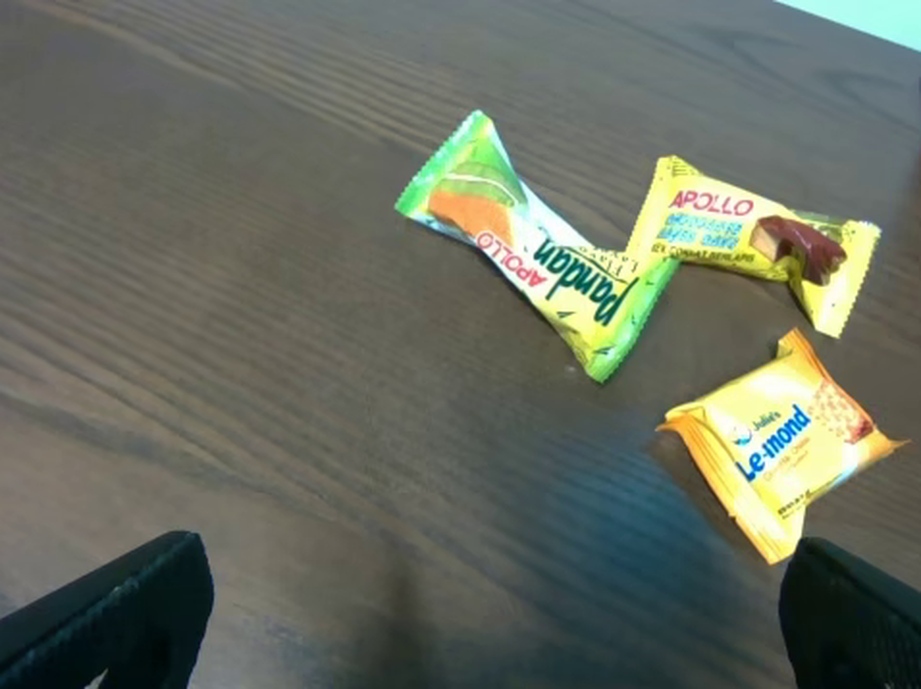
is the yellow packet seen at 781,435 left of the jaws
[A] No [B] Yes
[A] No
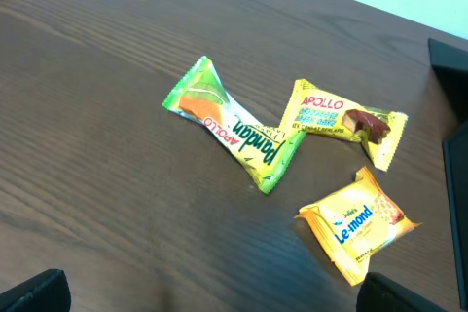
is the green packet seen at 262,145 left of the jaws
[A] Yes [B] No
[B] No
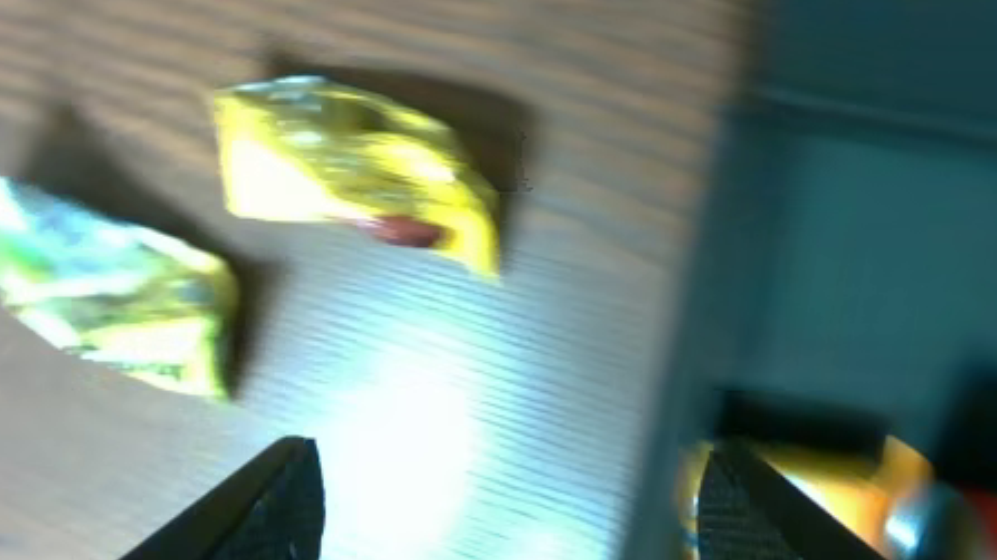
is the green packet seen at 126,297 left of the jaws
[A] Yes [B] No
[A] Yes
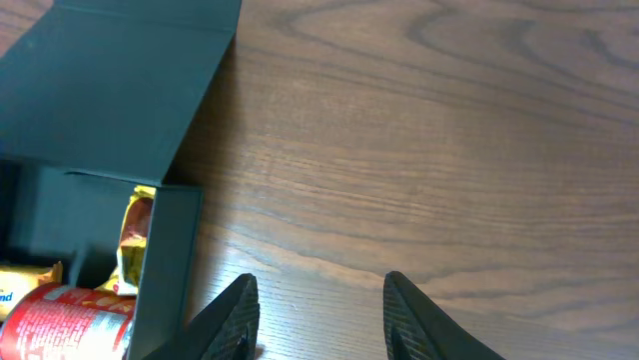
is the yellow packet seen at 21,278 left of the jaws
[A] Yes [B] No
[A] Yes
